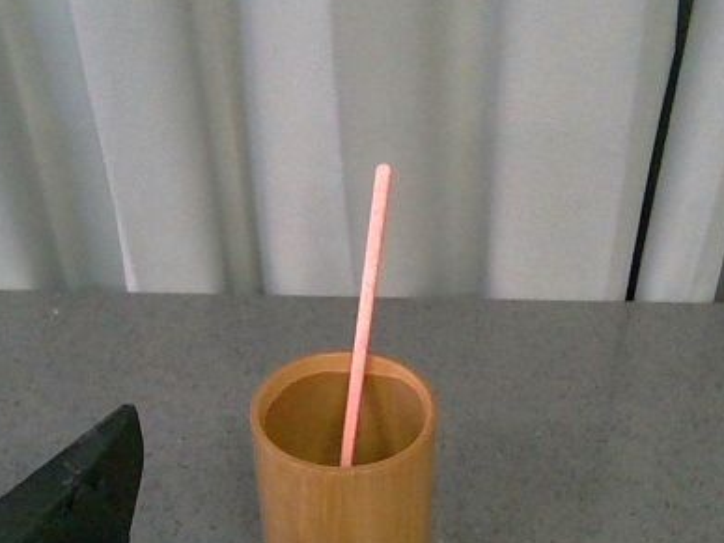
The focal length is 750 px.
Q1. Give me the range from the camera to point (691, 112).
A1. The distance between the lens and point (691, 112) is 552 mm.

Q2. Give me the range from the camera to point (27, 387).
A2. The distance between the lens and point (27, 387) is 557 mm.

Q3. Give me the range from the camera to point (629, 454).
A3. The distance between the lens and point (629, 454) is 479 mm.

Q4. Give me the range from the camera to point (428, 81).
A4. The distance between the lens and point (428, 81) is 568 mm.

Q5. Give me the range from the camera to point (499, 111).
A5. The distance between the lens and point (499, 111) is 566 mm.

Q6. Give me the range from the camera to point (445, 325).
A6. The distance between the lens and point (445, 325) is 616 mm.

